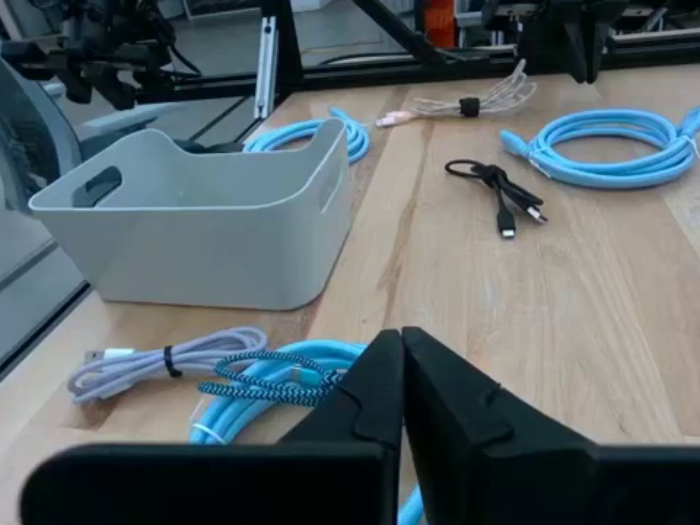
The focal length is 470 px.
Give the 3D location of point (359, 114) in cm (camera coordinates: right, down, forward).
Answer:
(1.2, -19.1, 60.9)

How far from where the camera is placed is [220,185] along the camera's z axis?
409mm

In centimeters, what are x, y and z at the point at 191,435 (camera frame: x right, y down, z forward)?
(-7.3, 8.0, 21.6)

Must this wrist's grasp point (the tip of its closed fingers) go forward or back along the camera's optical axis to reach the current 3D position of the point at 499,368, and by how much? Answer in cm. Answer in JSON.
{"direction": "forward", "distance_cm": 13.7}

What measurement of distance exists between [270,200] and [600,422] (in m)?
0.295

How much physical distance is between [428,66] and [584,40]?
23.9 cm

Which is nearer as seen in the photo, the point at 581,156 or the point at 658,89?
the point at 581,156

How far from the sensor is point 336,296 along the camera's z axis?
1.027 feet

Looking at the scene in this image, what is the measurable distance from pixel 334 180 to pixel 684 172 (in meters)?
0.290

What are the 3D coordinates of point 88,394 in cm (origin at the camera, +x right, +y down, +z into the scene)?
(-14.1, 7.1, 25.1)

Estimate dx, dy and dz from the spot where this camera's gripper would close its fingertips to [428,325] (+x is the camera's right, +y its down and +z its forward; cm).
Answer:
(3.5, 1.8, 17.0)

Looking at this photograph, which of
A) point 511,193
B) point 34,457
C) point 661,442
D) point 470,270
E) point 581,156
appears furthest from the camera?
point 581,156

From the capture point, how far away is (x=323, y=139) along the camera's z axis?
0.364 meters

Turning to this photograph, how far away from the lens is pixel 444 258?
33.0cm

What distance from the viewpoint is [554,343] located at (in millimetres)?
255

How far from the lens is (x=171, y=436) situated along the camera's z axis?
23.9 centimetres

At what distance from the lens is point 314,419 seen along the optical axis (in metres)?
0.064

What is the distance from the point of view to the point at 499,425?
6.1 cm

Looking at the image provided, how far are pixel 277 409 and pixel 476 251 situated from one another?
0.575 feet

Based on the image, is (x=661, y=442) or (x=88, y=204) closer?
(x=661, y=442)

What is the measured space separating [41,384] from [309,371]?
177mm

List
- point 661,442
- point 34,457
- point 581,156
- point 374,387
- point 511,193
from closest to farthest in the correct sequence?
point 374,387, point 661,442, point 34,457, point 511,193, point 581,156

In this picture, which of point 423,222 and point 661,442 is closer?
point 661,442

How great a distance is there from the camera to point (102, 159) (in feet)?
1.131

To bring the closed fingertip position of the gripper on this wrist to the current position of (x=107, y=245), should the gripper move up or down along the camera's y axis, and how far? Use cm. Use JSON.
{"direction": "up", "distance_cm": 3.0}

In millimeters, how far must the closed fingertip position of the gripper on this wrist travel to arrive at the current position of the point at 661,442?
165

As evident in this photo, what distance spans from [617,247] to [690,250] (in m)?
0.043
